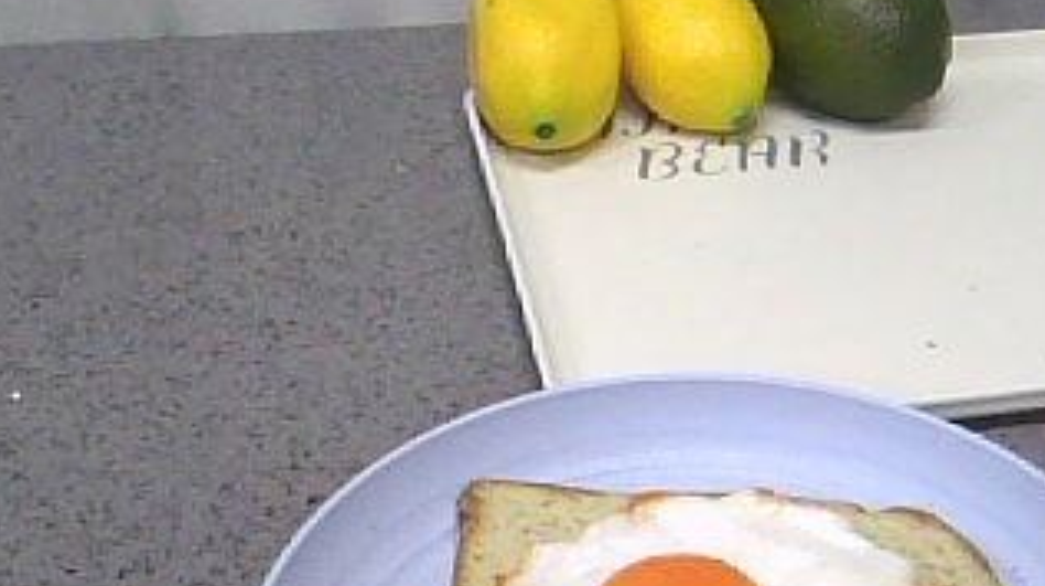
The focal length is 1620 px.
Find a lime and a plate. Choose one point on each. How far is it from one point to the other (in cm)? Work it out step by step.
Lime: pixel (861, 34), depth ≈ 63.9 cm
Plate: pixel (1003, 249), depth ≈ 59.5 cm
Difference across the image ≈ 10.3 cm
Depth difference = 63.9 − 59.5 = 4.4 cm
Straight-line distance = √(difference across the image² + depth difference²) = √(10.3² + 4.4²) = 11.2 cm
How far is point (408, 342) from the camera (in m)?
0.54
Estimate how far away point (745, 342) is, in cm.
54.5
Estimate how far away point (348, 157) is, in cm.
64.9
